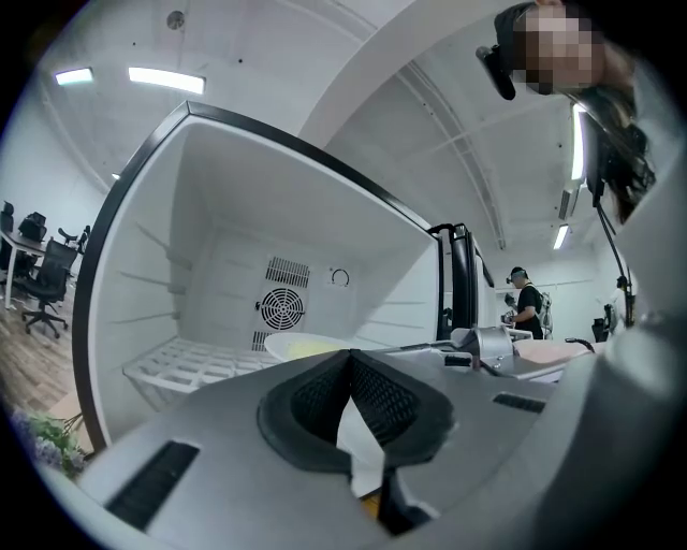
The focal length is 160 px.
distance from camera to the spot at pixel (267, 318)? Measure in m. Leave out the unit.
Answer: 0.28
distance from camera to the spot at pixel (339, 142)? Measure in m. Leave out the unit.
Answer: 2.00
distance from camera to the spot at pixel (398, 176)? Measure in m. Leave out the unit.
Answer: 2.42
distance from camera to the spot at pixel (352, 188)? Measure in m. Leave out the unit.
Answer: 0.17
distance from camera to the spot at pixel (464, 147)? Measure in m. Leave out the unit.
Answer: 1.58
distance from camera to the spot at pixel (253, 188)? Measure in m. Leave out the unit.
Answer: 0.17
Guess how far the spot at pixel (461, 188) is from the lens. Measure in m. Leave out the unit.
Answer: 2.28
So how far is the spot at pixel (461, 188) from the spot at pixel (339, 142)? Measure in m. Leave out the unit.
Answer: 2.16
